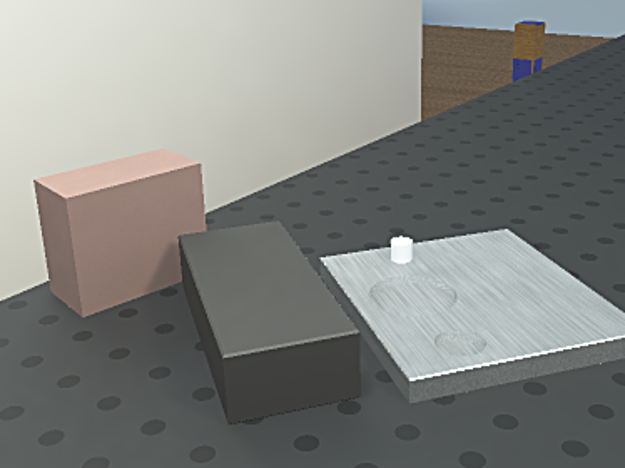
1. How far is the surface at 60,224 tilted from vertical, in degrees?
1
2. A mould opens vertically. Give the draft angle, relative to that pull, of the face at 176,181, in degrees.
0
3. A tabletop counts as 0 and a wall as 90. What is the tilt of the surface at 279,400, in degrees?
90
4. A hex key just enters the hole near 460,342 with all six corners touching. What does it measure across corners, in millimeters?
20
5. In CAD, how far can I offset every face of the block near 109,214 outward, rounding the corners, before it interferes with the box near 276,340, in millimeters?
7
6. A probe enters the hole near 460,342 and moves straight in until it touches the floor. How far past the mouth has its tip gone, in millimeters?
5
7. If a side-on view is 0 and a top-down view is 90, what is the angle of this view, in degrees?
23
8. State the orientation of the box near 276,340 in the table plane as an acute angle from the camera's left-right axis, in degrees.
73
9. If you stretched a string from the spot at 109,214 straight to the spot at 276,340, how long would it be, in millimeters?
116
